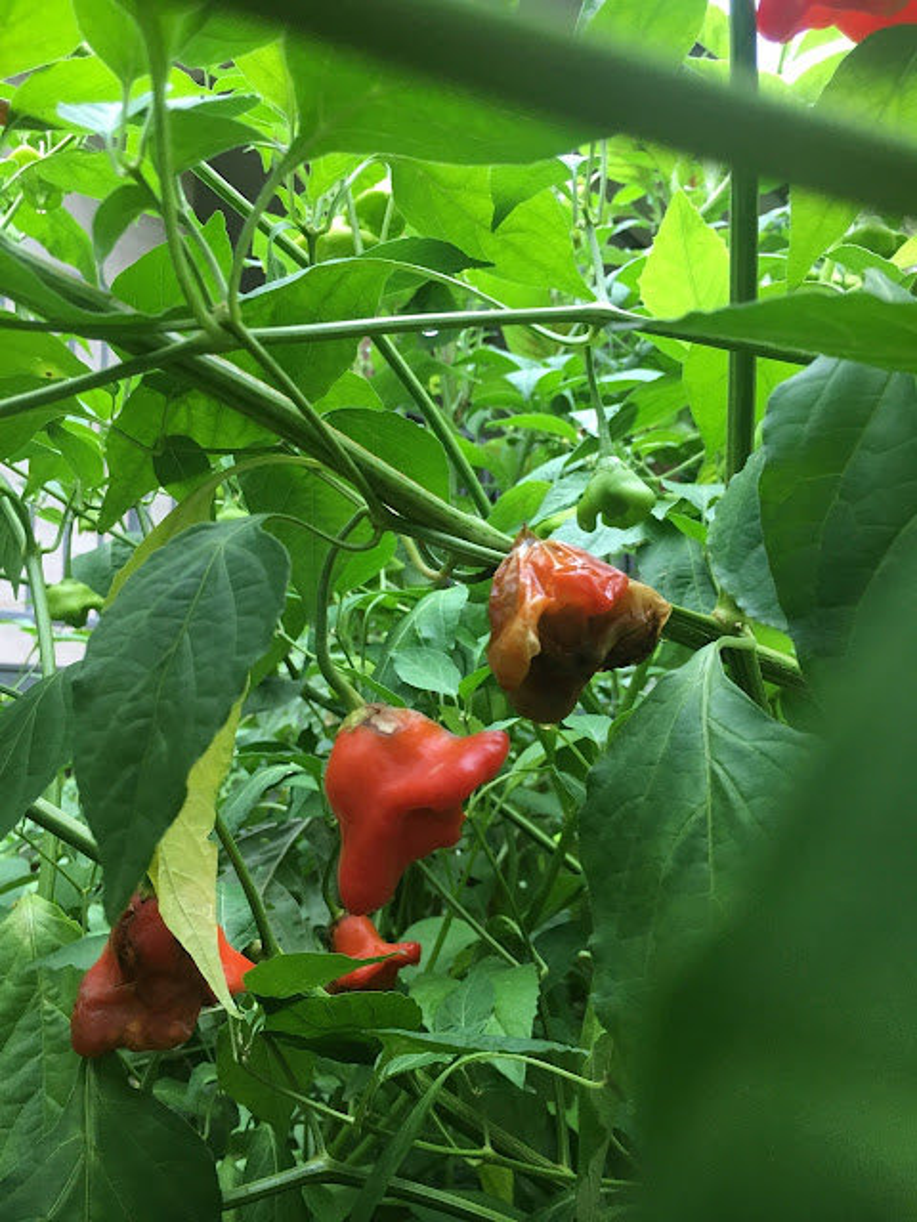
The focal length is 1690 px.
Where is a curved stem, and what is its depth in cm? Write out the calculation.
Pixel: (323, 623)
Edges: (348, 709), (354, 514)
Size in pixels = √((354 - 348)² + (709 - 514)²) = 195 px
True size ≈ 5.7 cm
Distance from the camera = focal length · true size / size in pixels = 1690 · 5.7 / 195 = 49.4 cm
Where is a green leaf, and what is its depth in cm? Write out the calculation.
Pixel: (167, 684)
Edges: (106, 909), (239, 520)
Size in pixels = √((239 - 106)² + (909 - 520)²) = 411 px
True size ≈ 9.3 cm
Distance from the camera = focal length · true size / size in pixels = 1690 · 9.3 / 411 = 38.2 cm
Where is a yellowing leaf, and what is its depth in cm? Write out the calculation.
Pixel: (195, 862)
Edges: (218, 999), (237, 701)
Size in pixels = √((237 - 218)² + (999 - 701)²) = 299 px
True size ≈ 7.5 cm
Distance from the camera = focal length · true size / size in pixels = 1690 · 7.5 / 299 = 42.4 cm
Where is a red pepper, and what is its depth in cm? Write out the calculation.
Pixel: (400, 795)
Edges: (341, 898), (440, 726)
Size in pixels = √((440 - 341)² + (898 - 726)²) = 198 px
True size ≈ 5.6 cm
Distance from the camera = focal length · true size / size in pixels = 1690 · 5.6 / 198 = 47.8 cm
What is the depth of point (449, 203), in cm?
48.3
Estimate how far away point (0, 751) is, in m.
0.467
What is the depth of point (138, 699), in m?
0.379
